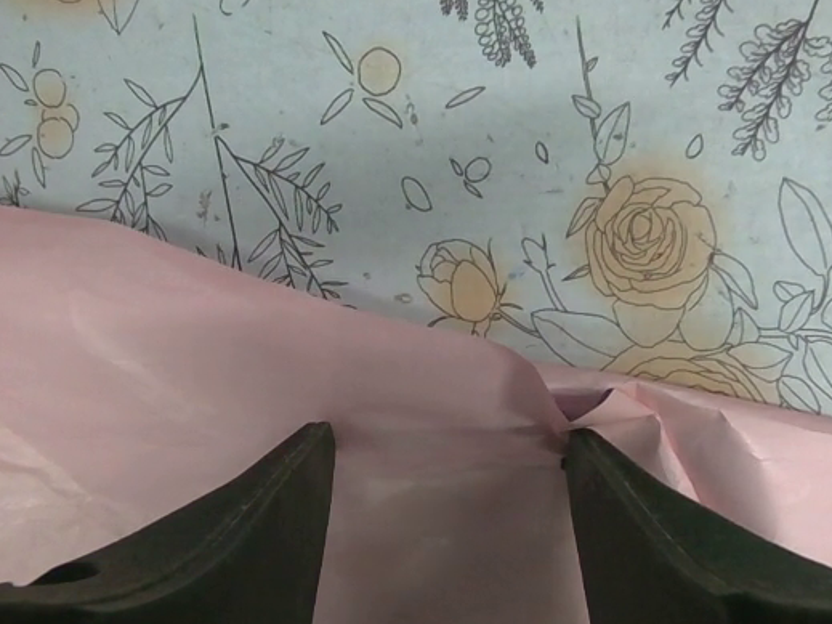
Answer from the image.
Relative to the gripper, is the pink paper seen at 44,374 on the left? True or false?
Answer: true
How far should the end effector advance along its axis to be level with the pink paper seen at 44,374 in m? Number only.
Answer: 0.011
